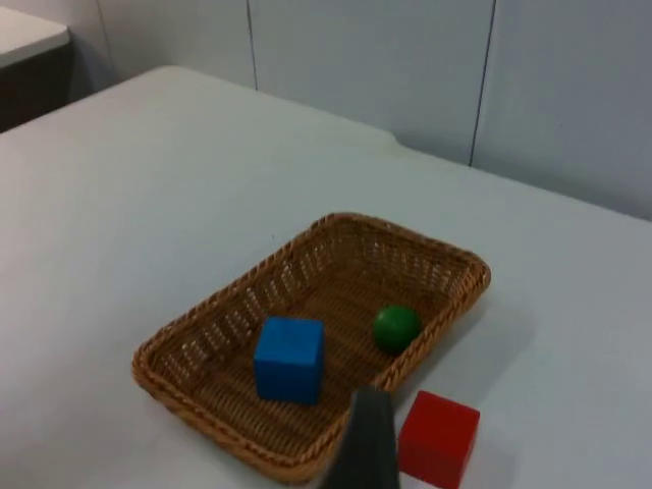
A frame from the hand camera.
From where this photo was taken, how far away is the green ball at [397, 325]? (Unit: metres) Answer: About 0.54 metres.
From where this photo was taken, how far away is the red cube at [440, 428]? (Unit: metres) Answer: About 0.46 metres.
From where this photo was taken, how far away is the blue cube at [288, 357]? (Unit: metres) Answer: About 0.50 metres.
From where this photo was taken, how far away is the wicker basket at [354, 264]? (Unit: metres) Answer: About 0.66 metres.
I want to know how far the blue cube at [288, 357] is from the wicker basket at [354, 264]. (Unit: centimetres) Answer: About 19 centimetres.
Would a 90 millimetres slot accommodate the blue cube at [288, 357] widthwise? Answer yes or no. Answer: Yes.
